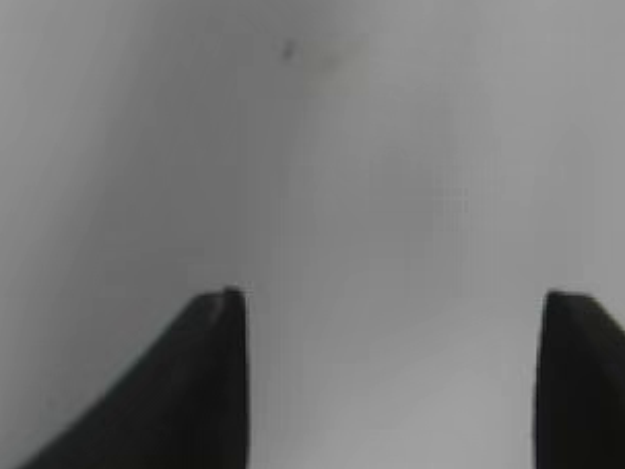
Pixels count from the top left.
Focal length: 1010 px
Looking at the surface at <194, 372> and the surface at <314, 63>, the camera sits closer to the surface at <194, 372>.
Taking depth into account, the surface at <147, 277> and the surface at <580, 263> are 10.1 centimetres apart.
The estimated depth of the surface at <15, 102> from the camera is 23.9 centimetres.
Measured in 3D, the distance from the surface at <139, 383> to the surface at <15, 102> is 15.7 centimetres.
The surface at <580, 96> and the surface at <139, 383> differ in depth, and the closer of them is the surface at <139, 383>.
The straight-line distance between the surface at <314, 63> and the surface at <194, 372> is 14.7 centimetres.
